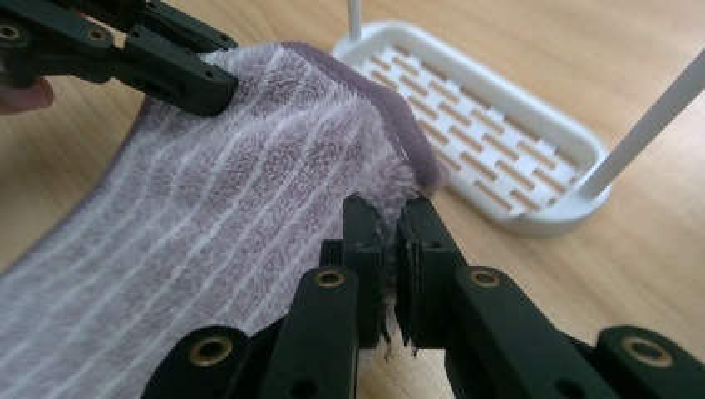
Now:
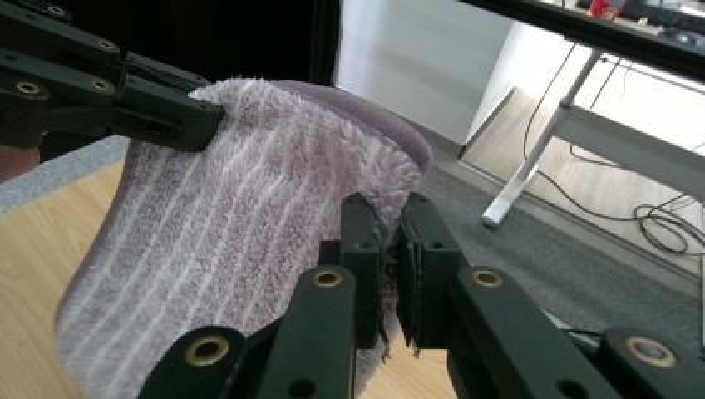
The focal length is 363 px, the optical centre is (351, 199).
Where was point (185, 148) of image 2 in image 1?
moved
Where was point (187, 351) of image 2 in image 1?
on the gripper
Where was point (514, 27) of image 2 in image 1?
out of view
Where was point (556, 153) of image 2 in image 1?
out of view
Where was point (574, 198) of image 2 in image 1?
out of view
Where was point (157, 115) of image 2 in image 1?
moved
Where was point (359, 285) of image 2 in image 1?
on the gripper
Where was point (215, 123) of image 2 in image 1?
moved
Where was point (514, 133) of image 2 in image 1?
out of view
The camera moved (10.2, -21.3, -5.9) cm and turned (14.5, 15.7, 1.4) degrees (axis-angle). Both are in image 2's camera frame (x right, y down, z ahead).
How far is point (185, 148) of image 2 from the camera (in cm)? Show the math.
Same point in image 1: it moved, so can't triangulate
Estimated depth ≈ 15.7 cm
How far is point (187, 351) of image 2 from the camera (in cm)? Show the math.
Same point in image 1: it moves with the camera, so can't triangulate
Estimated depth ≈ 5.6 cm
